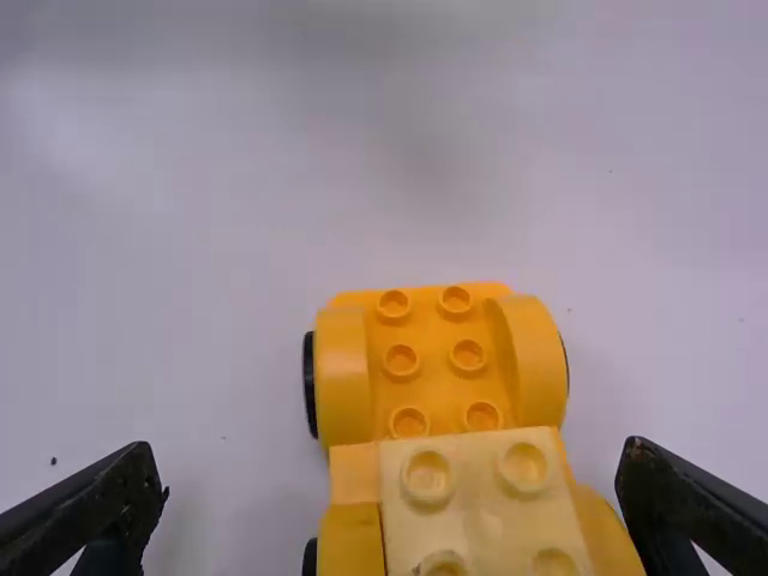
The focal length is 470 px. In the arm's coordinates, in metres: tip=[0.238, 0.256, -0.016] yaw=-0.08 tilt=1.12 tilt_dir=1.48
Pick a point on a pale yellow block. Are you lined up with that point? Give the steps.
Pale yellow block: pixel (480, 485)
Where the gripper would land if lowered straight down: (388, 466)
Gap right in the picture ≈ 0.015 m
Gap up in the picture ≈ -0.008 m
Picture right, in the arm's axes = (cos(yaw), sin(yaw)) = (cos(-0.08), sin(-0.08)) = (0.997, -0.080)
Picture up, in the arm's axes = (-sin(yaw), cos(yaw)) = (0.080, 0.997)
Move = gap right * picture right + gap up * picture up = 0.015 * (0.997, -0.080) + (-0.008) * (0.080, 0.997) = (0.014, -0.009) m
New position = tip + move = (0.238, 0.256) + (0.014, -0.009) = (0.252, 0.247) m
Length of the move = sqrt(0.014^2 + (-0.009)^2) = 0.017 m
Lined up (within 0.02 m)? 0.017 < 0.02, so yes
